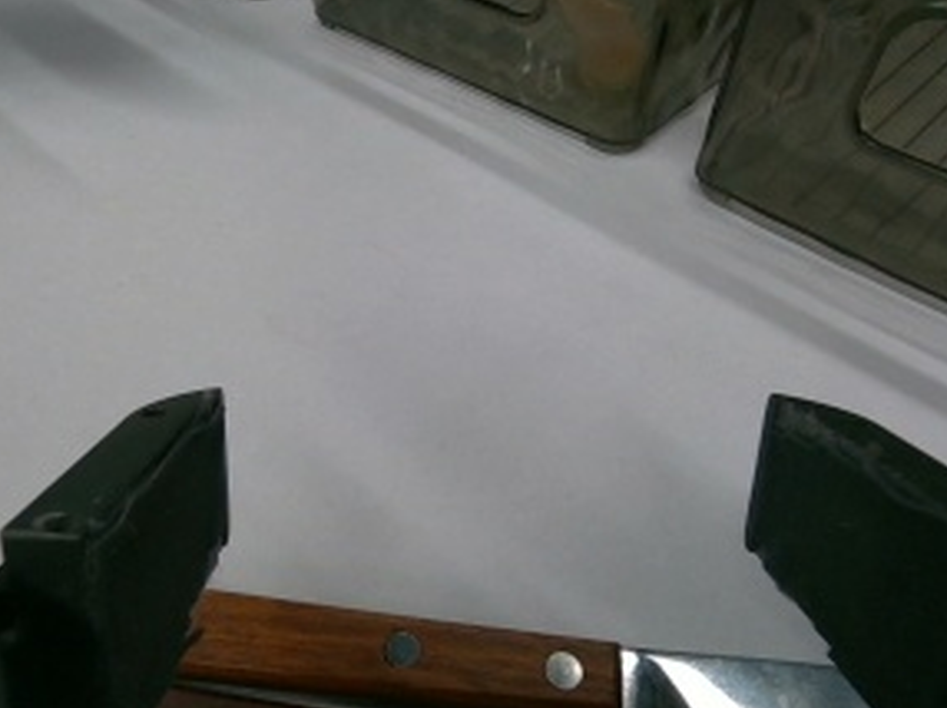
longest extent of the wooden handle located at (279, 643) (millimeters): 70
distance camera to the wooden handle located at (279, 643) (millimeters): 122
